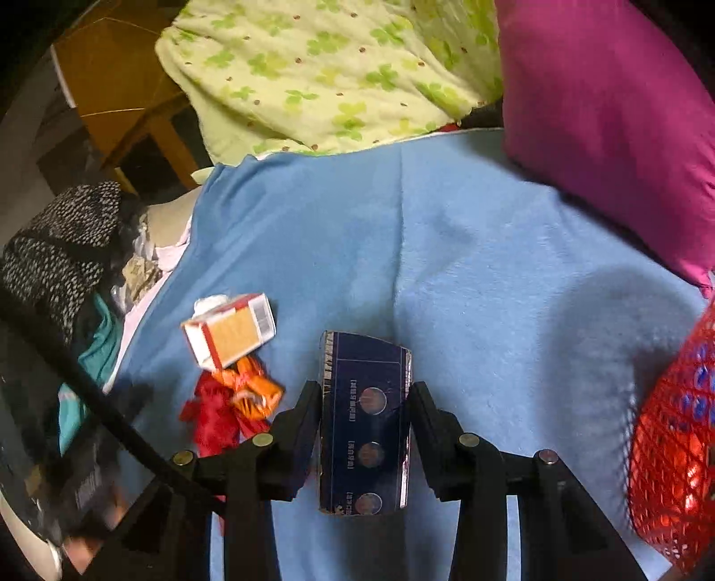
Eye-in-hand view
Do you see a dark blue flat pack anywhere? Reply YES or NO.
YES
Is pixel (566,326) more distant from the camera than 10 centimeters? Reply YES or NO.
YES
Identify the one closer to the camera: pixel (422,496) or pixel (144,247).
Pixel (422,496)
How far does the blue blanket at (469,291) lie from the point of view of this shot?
22.2 centimeters
